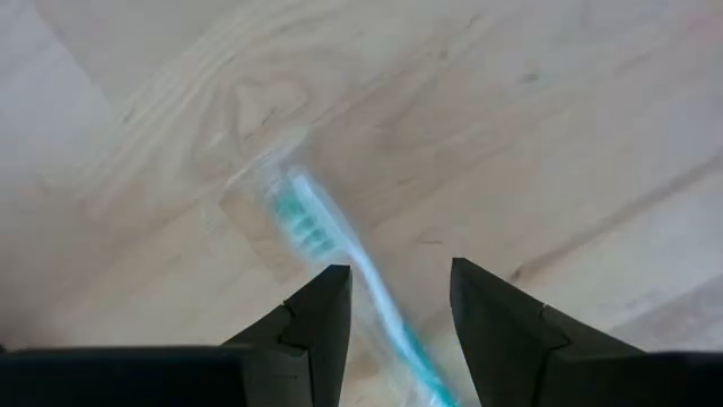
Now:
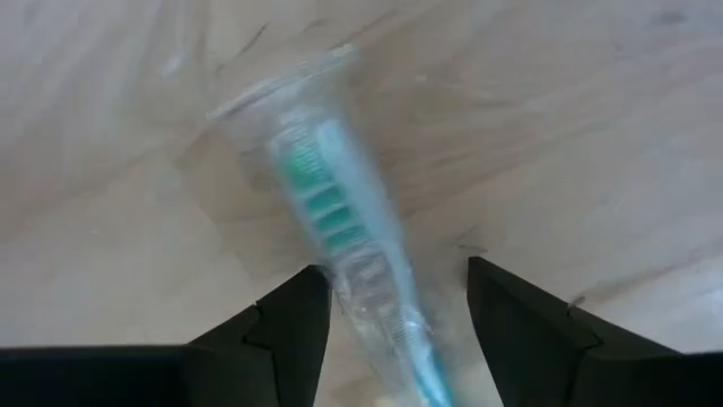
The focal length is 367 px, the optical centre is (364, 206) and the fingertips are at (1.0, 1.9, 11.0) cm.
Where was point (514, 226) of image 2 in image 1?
[459, 222]
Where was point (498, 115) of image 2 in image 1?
[434, 149]
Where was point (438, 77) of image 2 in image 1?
[390, 129]
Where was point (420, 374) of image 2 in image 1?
[399, 347]
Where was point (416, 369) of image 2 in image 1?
[395, 343]
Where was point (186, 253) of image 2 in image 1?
[229, 266]
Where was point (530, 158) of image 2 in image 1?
[461, 175]
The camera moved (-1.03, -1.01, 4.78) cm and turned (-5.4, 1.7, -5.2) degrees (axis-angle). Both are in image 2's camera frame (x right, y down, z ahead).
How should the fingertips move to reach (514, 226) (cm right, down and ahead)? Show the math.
In image 1: (459, 222)
Lens distortion: small
Corrected for the turn = (459, 222) rotated by (5.4, -1.7, 5.2) degrees = (447, 195)
Disparity in x = 447 - 514 = -67 px
Pixels from centre = 447 - 364 = 83 px
Depth = (focal length · move right - pixels from centre · move ahead) / disparity = (367 · (-1.03) - 83 · 4.78) / (-67) = (-378.01 - 396.74) / (-67) = -774.75 / (-67) = 11.6 cm
Right of the camera = (x - centre x) · depth / focal length = (514 - 364) · 11.6 / 367 = 4.7 cm
Down from the camera = (y - centre y) · depth / focal length = (226 - 206) · 11.6 / 367 = 0.6 cm
Offset = (right, down, depth) - fingertips = (4.7, 0.6, 11.6) - (1.0, 1.9, 11.0) = (3.7, -1.3, 0.6) cm
If I closed now, would that point be between the fingertips? maybe
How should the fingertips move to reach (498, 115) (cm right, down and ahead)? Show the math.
In image 1: (434, 149)
Lens distortion: small
Corrected for the turn = (434, 149) rotated by (5.4, -1.7, 5.2) degrees = (430, 120)
Disparity in x = 430 - 498 = -68 px
Pixels from centre = 430 - 364 = 66 px
Depth = (focal length · move right - pixels from centre · move ahead) / disparity = (367 · (-1.03) - 66 · 4.78) / (-68) = (-378.01 - 315.48) / (-68) = -693.49 / (-68) = 10.2 cm
Right of the camera = (x - centre x) · depth / focal length = (498 - 364) · 10.2 / 367 = 3.7 cm
Down from the camera = (y - centre y) · depth / focal length = (115 - 206) · 10.2 / 367 = -2.5 cm
Offset = (right, down, depth) - fingertips = (3.7, -2.5, 10.2) - (1.0, 1.9, 11.0) = (2.7, -4.4, -0.8) cm
If I closed now, would that point be between the fingertips? no
